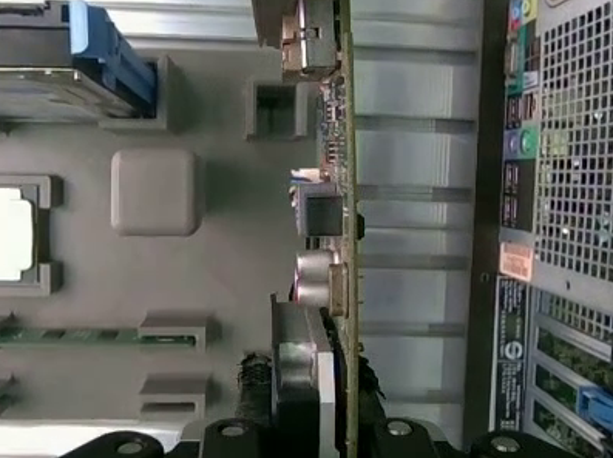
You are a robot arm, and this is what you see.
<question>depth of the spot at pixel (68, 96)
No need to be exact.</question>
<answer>~23 cm</answer>
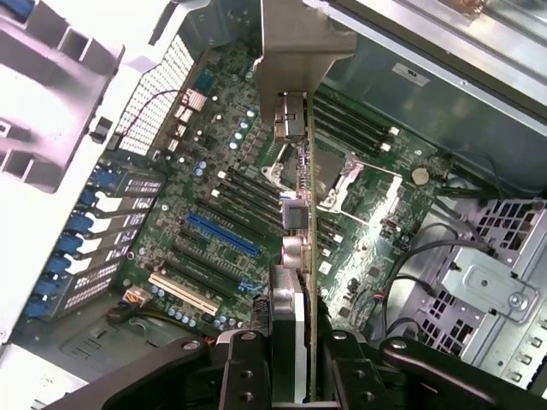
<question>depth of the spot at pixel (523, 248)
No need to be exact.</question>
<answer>~31 cm</answer>
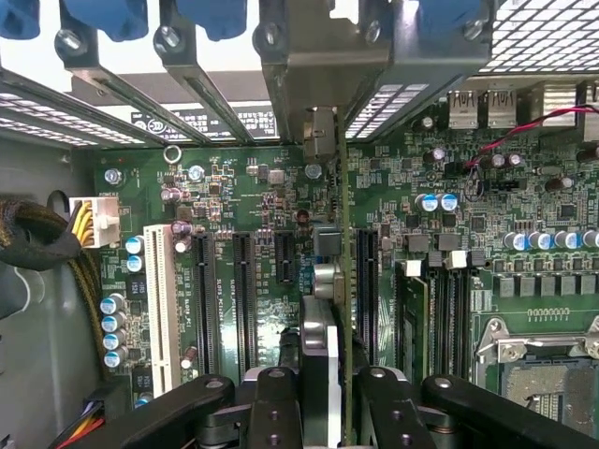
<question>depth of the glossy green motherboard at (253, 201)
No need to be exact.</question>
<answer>~18 cm</answer>
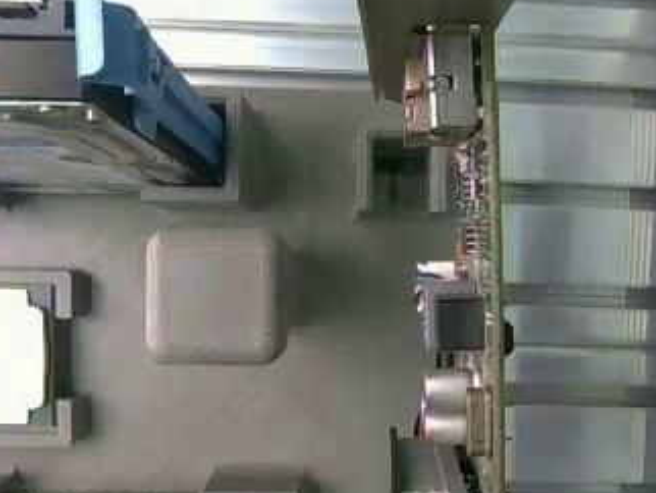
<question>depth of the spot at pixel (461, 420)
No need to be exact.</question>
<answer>~14 cm</answer>
